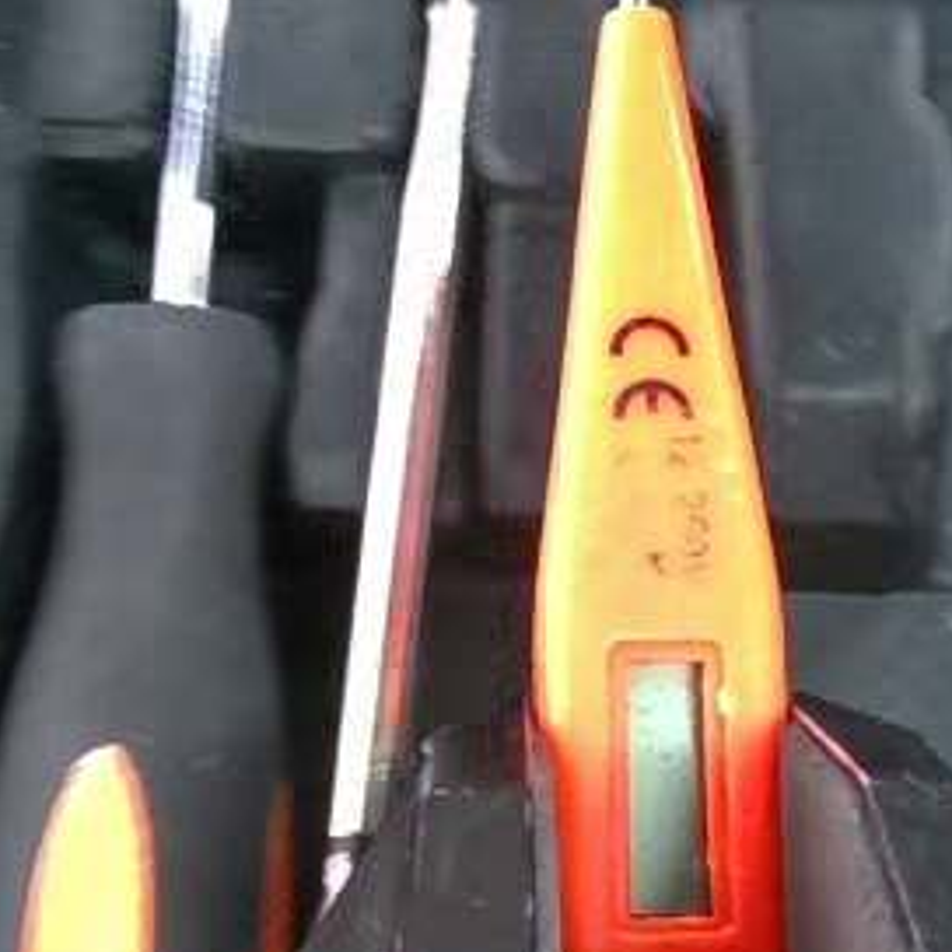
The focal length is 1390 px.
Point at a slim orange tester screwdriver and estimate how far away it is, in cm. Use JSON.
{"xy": [659, 684], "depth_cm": 8.9}
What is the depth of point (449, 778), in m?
0.08
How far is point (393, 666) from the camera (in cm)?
10.6
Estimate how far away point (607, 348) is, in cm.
9.8
